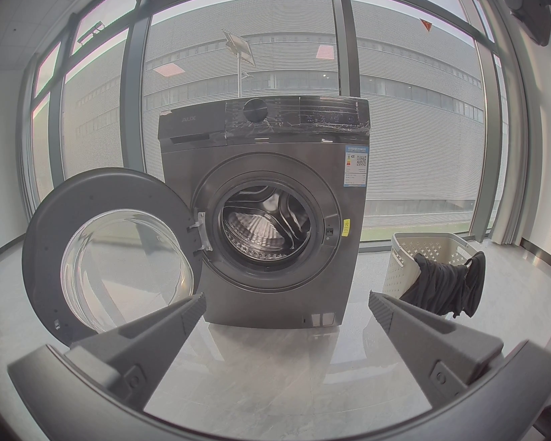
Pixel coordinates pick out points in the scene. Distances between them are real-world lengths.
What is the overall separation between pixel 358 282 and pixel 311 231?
630 mm

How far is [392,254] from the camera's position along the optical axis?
0.641m

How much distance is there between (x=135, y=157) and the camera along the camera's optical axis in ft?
3.279

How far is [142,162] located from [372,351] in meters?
1.734

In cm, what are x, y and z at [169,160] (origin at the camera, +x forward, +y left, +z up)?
(43.5, 30.2, 16.6)

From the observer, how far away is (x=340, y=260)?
20.42 inches

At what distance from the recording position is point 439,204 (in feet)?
3.510

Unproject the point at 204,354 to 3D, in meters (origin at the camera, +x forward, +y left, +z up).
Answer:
(0.556, 0.277, -0.519)

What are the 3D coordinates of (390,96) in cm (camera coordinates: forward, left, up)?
(82.5, -74.4, 79.3)

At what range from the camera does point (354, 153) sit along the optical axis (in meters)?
0.398

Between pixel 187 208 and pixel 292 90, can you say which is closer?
pixel 187 208

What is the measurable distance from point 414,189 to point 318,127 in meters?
1.135

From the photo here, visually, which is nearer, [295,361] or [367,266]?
[295,361]

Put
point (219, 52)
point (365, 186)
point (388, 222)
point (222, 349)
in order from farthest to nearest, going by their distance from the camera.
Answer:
point (388, 222) > point (219, 52) > point (222, 349) > point (365, 186)

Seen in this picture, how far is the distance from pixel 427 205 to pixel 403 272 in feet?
3.084

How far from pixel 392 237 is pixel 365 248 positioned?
53.4cm

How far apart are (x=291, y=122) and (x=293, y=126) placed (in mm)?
11

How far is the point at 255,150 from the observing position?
411 millimetres

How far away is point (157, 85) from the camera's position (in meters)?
0.880

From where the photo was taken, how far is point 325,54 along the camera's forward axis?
765 mm

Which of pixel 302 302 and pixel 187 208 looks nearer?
pixel 187 208

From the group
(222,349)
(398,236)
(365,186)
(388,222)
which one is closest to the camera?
(365,186)

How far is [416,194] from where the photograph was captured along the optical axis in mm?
1059
